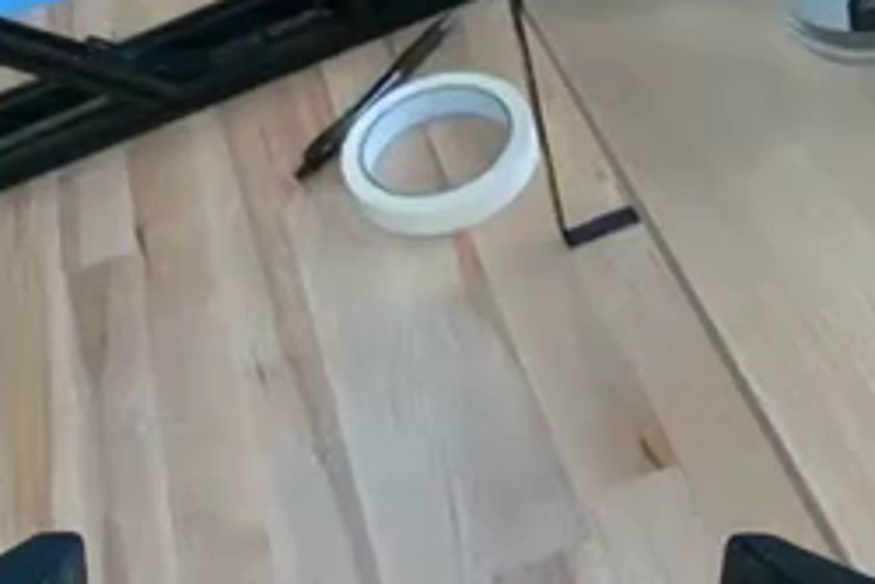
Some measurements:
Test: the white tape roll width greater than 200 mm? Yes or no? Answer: no
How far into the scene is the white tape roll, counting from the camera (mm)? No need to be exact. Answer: 617 mm, roughly.
